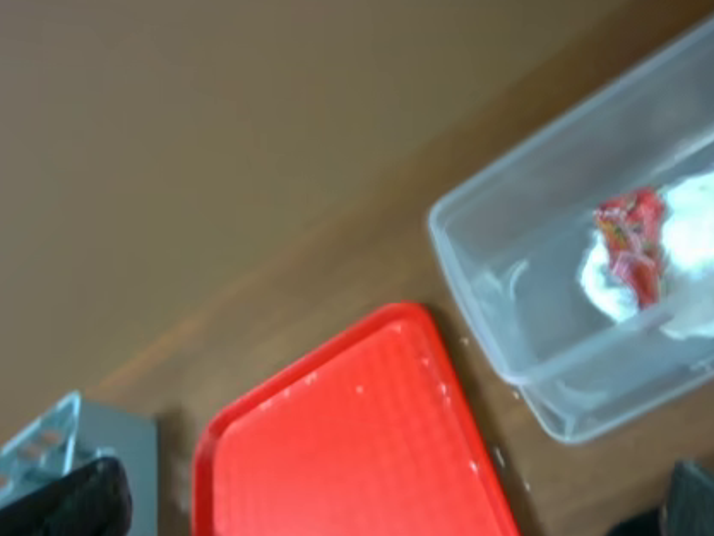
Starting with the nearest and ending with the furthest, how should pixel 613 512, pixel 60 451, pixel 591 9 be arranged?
pixel 613 512, pixel 591 9, pixel 60 451

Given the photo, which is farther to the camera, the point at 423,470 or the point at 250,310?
the point at 250,310

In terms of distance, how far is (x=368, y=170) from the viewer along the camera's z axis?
0.69 m

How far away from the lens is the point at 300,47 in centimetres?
58.3

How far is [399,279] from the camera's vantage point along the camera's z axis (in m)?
0.58

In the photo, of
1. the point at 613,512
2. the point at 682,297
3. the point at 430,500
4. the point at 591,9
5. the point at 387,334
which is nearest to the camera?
the point at 682,297

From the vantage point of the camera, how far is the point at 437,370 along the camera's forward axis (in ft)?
1.60

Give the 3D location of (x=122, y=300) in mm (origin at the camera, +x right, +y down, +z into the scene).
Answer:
(-310, 44, 761)

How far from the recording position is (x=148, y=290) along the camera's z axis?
29.77 inches

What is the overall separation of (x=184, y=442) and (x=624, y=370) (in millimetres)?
479

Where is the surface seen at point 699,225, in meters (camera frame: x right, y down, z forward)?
(0.241, -0.030, 0.373)

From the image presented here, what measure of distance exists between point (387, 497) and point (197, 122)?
0.43 meters

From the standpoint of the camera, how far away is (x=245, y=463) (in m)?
0.56

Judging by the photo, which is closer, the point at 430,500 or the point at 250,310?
the point at 430,500

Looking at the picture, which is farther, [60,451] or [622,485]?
[60,451]

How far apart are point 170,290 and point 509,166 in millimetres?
509

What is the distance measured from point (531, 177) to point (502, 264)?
0.10 metres

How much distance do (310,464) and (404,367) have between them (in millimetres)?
125

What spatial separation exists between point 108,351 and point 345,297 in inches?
15.91

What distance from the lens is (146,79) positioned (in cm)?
57.8

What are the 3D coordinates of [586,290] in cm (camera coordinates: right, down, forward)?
(17.7, 1.7, 41.4)

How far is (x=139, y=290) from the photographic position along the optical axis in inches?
29.65

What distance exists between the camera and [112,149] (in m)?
0.62
